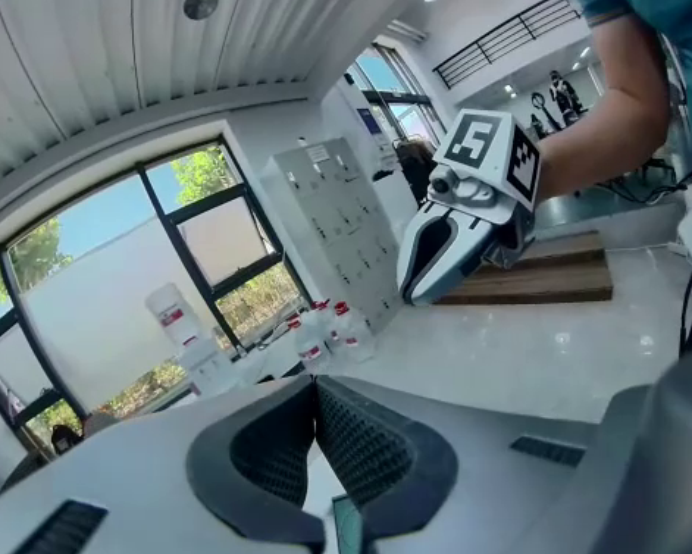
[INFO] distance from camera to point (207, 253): 2.2 m
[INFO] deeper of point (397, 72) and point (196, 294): point (397, 72)
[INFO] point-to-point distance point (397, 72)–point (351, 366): 7.3 m
